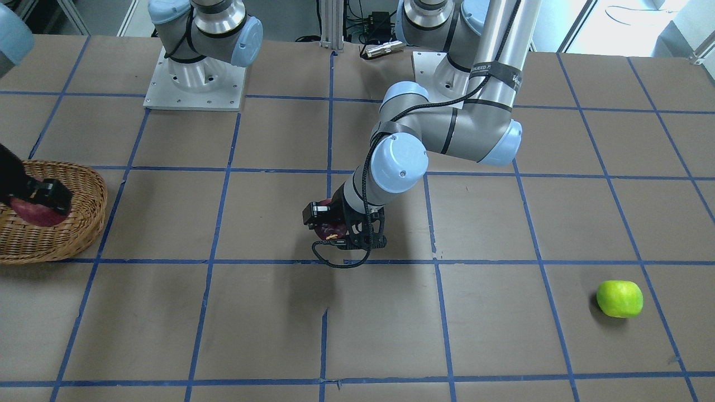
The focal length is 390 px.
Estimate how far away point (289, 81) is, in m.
1.117
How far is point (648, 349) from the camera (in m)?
0.794
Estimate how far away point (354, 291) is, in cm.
82.6
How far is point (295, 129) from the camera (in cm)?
103.3
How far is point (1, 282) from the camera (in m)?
0.797
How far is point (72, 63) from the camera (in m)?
1.111
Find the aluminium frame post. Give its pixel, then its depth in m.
(331, 11), 1.089 m
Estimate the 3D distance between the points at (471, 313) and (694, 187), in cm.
70.2
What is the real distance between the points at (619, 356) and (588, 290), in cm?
13.8
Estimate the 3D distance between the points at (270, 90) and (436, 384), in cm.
85.5
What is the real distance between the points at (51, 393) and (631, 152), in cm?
141.3
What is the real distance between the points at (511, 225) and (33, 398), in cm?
101.1
